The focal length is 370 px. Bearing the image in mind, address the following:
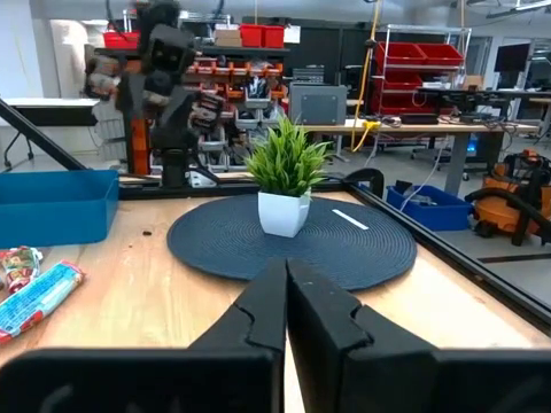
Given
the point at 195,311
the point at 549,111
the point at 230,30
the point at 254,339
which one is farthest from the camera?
the point at 549,111

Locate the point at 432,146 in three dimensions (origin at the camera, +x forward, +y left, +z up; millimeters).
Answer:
(4993, -2029, 784)

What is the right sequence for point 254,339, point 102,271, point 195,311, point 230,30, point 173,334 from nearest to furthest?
point 254,339
point 173,334
point 195,311
point 102,271
point 230,30

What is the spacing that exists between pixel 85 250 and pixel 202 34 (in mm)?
2107

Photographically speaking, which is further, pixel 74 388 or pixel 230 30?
pixel 230 30

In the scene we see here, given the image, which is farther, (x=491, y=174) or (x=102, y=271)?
(x=491, y=174)

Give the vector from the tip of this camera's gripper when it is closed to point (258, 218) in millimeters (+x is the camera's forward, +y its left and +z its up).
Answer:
(526, 32, -1)

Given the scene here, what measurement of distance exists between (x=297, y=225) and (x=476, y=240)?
2.563 meters

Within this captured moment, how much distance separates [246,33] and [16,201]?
196.7 cm

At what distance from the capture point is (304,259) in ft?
1.649

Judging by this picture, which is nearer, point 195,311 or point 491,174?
point 195,311

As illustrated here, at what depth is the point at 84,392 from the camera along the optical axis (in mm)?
35

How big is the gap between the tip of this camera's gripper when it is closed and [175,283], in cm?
36.0

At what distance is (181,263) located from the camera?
48.8cm

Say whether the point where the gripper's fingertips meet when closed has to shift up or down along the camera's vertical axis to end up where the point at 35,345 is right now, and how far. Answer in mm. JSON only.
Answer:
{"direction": "down", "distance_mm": 110}

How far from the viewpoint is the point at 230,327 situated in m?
0.064

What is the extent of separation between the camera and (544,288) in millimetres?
2134

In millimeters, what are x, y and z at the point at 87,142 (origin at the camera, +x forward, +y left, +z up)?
(4345, 2271, 771)

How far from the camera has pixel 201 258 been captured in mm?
489

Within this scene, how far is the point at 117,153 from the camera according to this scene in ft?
9.483

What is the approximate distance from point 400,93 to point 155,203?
468.4cm

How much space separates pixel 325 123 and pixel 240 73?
25.46 inches

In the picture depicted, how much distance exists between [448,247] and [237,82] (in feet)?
6.600

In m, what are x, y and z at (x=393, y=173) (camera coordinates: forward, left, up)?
(3.810, -1.167, 0.326)

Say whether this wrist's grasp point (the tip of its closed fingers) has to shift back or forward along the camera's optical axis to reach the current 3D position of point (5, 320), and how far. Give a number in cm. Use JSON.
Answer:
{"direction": "forward", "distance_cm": 21.2}

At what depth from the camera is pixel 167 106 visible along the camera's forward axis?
0.492m

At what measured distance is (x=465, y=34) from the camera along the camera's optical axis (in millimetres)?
4934
